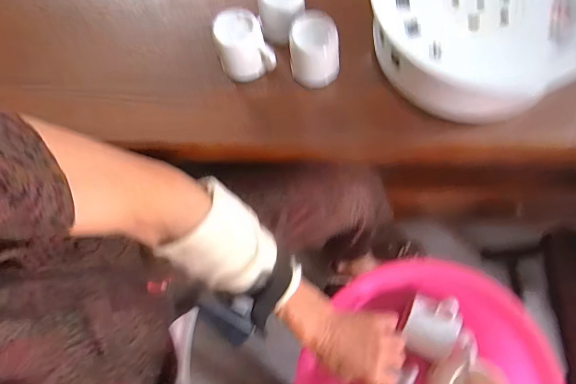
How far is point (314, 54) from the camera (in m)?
0.380
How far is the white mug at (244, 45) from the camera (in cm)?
40.3
